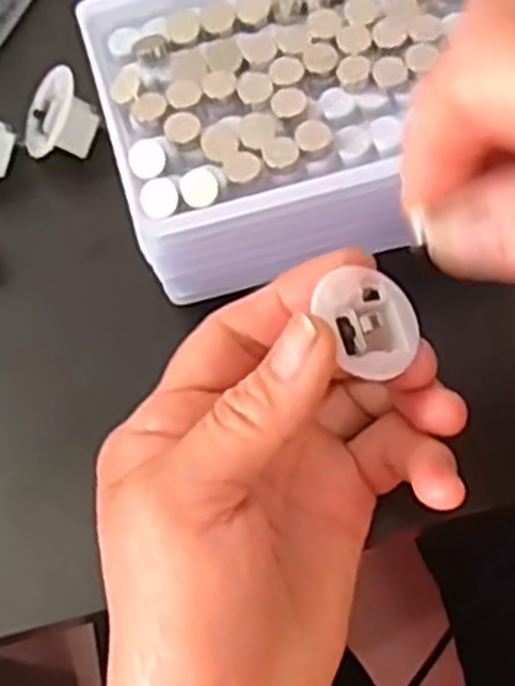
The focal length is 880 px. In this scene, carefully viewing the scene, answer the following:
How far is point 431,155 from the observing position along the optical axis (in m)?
0.198

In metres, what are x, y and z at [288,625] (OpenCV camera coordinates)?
(0.009, 0.078, 0.235)

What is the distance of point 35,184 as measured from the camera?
36.2cm

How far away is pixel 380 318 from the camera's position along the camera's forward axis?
0.825 ft

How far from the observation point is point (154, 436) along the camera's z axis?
25.0cm

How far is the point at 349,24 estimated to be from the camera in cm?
29.8

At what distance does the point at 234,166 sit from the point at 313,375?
81 mm

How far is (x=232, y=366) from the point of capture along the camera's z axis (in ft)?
0.853

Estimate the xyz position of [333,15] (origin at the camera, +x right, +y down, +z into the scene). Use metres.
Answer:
(0.026, -0.103, 0.301)

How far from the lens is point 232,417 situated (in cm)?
23.1

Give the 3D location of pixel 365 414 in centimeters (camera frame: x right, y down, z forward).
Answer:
(3.5, 2.4, 27.9)

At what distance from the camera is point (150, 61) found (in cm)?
30.5

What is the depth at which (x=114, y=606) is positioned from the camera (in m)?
0.238
